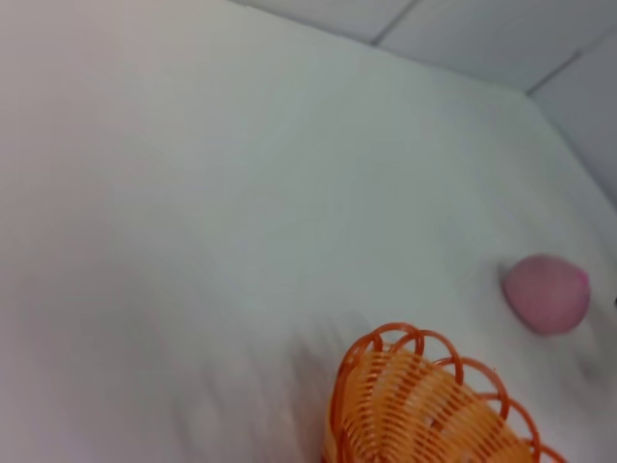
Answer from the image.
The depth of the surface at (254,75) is 16 in.
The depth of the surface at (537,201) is 24 in.
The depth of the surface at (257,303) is 11 in.
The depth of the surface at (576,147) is 31 in.
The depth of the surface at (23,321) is 8 in.
